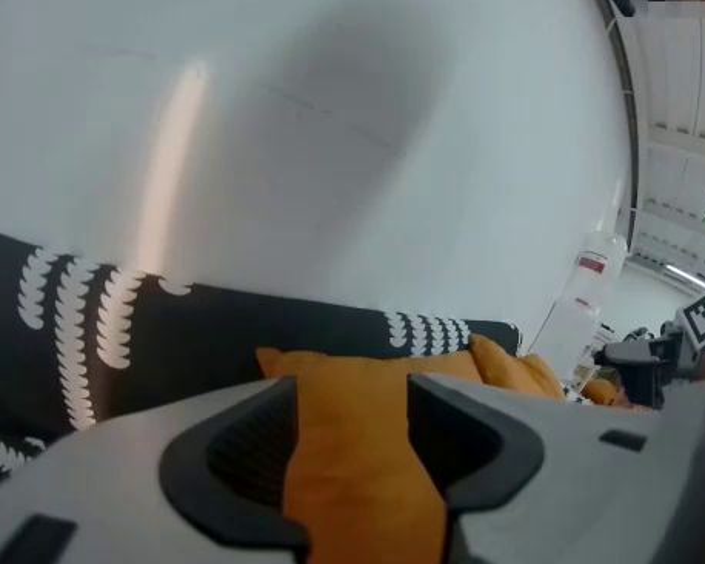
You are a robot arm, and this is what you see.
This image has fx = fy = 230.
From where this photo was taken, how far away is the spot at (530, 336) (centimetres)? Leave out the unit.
110.0
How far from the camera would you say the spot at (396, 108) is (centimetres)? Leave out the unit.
32.5
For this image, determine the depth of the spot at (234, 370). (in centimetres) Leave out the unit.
28.0
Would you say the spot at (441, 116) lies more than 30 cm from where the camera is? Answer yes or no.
yes
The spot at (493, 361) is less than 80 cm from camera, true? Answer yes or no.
yes
